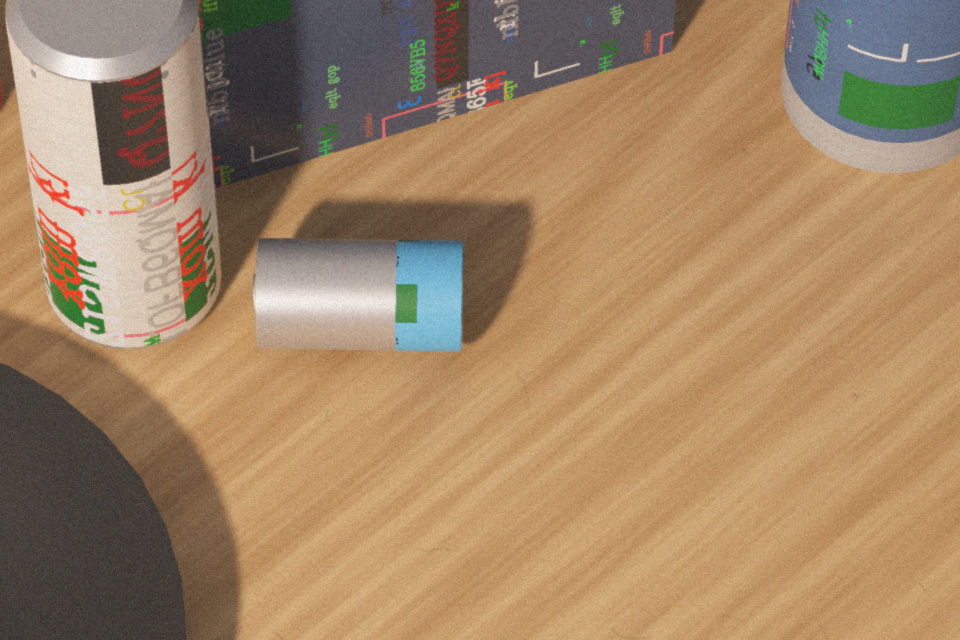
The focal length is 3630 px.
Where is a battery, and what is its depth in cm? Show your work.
Location: (358, 294)
Endpoints: (252, 292), (462, 296)
Size in the image = √((462 - 252)² + (296 - 292)²) = 210 px
Actual size ≈ 6.2 cm
Depth = focal length · actual size / size in the image = 3630 · 6.2 / 210 = 107.2 cm
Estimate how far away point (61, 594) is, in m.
1.028
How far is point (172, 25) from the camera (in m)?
0.988
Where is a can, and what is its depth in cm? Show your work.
Location: (119, 163)
Endpoints: (29, 178), (211, 162)
Size in the image = √((211 - 29)² + (178 - 162)²) = 183 px
Actual size ≈ 5.2 cm
Depth = focal length · actual size / size in the image = 3630 · 5.2 / 183 = 103.1 cm
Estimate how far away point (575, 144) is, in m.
1.136
